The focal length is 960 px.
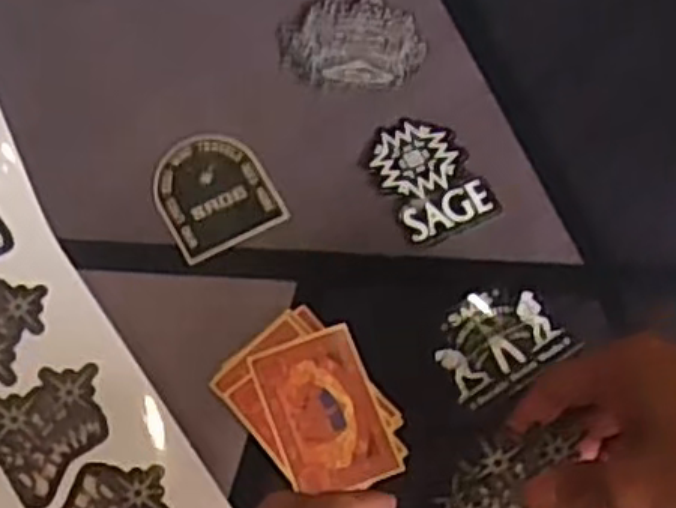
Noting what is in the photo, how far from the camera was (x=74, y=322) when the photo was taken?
0.452 metres

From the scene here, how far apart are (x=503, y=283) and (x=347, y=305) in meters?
0.082

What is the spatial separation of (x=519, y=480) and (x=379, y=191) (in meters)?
0.175

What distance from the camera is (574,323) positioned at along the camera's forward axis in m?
0.497

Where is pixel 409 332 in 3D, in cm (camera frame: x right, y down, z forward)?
(3.7, 4.1, 49.5)

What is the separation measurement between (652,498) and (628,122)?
0.252m

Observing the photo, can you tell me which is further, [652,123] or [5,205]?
[652,123]

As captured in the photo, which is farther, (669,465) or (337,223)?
(337,223)

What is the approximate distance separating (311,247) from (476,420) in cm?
12.5

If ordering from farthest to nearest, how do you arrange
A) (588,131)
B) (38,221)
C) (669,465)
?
(588,131), (38,221), (669,465)

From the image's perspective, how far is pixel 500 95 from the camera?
54.8cm

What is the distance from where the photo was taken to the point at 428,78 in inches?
21.68

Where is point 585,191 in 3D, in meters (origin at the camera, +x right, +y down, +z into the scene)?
(0.133, -0.033, 0.524)

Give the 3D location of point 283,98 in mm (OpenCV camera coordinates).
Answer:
(-31, -88, 547)

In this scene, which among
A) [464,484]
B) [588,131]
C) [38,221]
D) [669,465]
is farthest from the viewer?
[588,131]

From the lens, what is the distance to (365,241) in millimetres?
515

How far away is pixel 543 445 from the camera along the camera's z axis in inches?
16.81

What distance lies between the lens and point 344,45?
0.558 metres

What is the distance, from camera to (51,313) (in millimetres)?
452

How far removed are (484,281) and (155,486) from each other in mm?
198

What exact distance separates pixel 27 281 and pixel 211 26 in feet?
0.654

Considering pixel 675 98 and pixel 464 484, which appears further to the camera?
pixel 675 98

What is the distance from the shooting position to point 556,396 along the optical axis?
0.426 meters
